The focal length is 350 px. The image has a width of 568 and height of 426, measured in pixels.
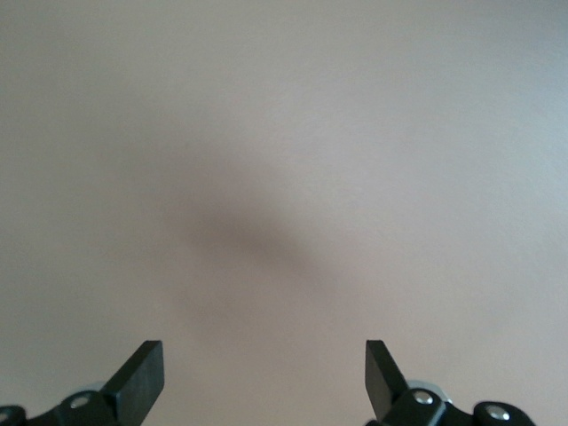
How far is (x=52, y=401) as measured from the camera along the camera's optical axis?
31.3cm

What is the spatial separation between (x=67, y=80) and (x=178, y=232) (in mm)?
148

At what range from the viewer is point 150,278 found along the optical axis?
0.970ft

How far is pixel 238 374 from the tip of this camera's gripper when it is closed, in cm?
17.0

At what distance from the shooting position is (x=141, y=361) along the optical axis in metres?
0.13

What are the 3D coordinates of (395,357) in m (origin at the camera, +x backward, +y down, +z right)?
(-0.307, 0.126, 0.097)

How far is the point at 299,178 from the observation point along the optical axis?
0.28 metres

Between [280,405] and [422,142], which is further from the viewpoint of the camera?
[280,405]

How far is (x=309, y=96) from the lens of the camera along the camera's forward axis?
0.891ft

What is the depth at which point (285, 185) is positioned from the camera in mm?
283

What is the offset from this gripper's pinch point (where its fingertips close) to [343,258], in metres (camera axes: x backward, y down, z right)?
(-0.129, -0.027, 0.058)

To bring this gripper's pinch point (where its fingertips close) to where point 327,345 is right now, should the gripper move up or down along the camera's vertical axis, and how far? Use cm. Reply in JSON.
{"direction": "down", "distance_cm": 5.2}

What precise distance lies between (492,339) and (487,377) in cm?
3.7

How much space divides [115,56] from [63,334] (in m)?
0.24

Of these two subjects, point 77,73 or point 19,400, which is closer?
point 77,73

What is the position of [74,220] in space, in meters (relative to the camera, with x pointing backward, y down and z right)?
(-0.288, 0.003, -0.179)

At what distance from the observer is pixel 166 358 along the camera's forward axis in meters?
0.31

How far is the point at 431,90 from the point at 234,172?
6.71 inches

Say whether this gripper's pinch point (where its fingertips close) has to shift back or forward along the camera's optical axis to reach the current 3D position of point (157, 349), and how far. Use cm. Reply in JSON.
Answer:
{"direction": "back", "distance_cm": 1.9}

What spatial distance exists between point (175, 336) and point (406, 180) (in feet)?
0.79

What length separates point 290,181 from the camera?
28.2 cm

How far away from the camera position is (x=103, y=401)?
4.13 inches

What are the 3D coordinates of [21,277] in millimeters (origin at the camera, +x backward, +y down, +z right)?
(-295, 52, -230)

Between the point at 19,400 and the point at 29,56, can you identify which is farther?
the point at 19,400

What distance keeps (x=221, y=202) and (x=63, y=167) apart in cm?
13.3
